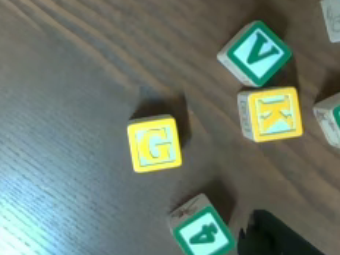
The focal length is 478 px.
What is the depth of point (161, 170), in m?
0.323
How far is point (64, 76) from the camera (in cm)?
32.7
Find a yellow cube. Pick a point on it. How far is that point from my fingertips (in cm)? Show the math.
Where the fingertips would meet: pixel (97, 238), depth: about 9.5 cm
Yellow cube: pixel (154, 145), depth: about 29.3 cm
Ahead = object depth - fingertip depth = 29.3 - 9.5 = 19.8 cm
Right of the fingertips: about 3.3 cm
Down from the fingertips: about 1.3 cm
Distance = sqrt(ahead^2 + right^2 + down^2) = sqrt(19.8^2 + 3.3^2 + 1.3^2) = 20.1 cm
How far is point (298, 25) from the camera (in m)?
0.321
